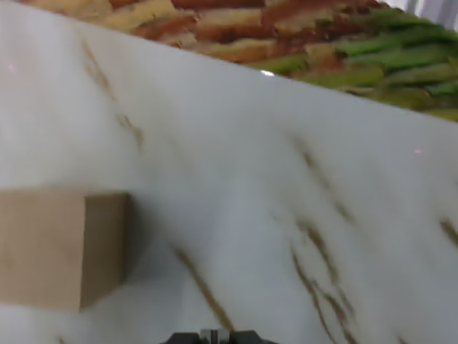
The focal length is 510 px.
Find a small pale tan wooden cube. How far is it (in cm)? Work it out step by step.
Location: (51, 230)
Opposite edges: (48, 308), (54, 191)
Apparent span = √((54 − 48)² + (308 − 191)²) = 117 px
Real span ≈ 6.0 cm
Distance from the camera = focal length × real span ÷ apparent span = 510 × 6.0 ÷ 117 = 26.2 cm
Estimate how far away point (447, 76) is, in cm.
27.7
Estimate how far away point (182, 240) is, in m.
0.311
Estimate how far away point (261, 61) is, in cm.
29.7
